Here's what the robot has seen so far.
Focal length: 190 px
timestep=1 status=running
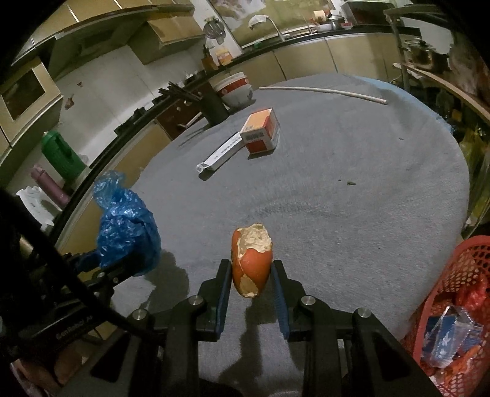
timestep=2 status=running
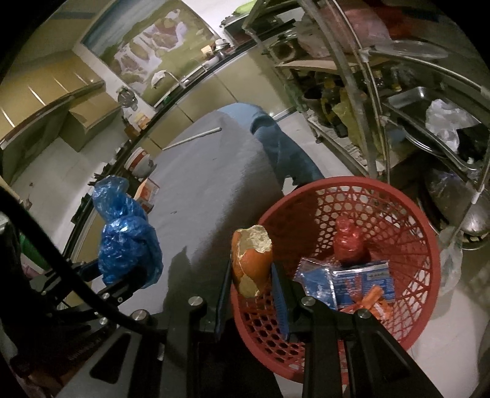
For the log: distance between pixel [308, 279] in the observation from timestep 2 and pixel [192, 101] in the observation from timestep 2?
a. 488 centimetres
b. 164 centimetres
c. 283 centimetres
b. 164 centimetres
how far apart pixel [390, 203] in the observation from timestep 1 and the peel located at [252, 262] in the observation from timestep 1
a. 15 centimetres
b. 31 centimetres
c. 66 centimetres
a. 15 centimetres
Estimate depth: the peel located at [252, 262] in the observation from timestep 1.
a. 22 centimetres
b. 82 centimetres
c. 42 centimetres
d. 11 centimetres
d. 11 centimetres
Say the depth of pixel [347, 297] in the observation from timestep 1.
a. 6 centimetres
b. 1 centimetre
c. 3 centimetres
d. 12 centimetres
d. 12 centimetres
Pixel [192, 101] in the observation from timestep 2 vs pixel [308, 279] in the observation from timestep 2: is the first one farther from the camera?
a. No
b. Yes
b. Yes
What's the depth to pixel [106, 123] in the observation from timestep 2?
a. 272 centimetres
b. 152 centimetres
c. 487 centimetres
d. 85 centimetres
b. 152 centimetres
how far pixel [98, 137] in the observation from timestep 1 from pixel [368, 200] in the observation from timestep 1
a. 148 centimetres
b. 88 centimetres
a. 148 centimetres
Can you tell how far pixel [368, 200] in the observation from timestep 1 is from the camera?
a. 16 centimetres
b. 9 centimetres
a. 16 centimetres
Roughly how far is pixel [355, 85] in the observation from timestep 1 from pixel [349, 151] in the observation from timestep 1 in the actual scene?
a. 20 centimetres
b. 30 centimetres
b. 30 centimetres
